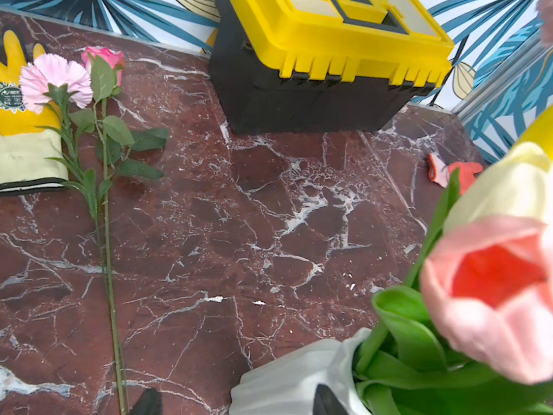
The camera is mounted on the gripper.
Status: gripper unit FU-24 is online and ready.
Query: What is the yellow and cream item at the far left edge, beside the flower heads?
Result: It looks like a work glove.
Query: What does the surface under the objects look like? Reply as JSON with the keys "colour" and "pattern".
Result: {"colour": "dark reddish-brown", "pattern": "marbled with white veins"}
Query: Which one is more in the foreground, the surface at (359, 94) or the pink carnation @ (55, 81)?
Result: The pink carnation @ (55, 81) sits closer.
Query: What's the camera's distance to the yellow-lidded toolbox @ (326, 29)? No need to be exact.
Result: Approximately 403 mm.
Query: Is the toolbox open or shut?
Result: The toolbox is shut.
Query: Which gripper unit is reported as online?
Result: Unit FU-24
